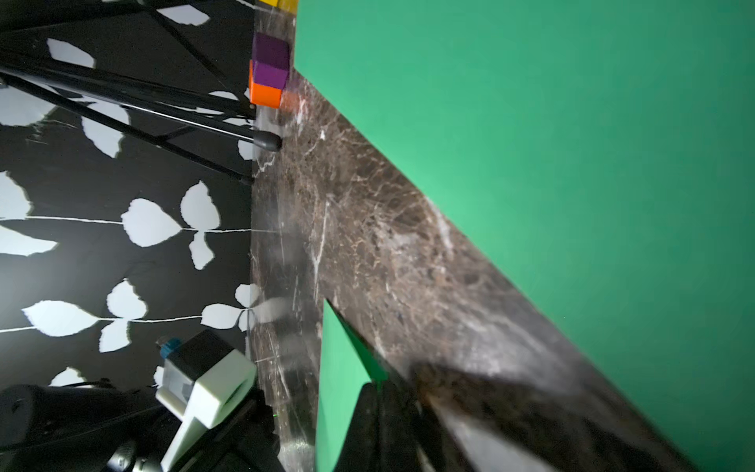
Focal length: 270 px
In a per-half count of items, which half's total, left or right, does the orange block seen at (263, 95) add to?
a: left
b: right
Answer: a
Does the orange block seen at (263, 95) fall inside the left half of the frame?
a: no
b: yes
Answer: b
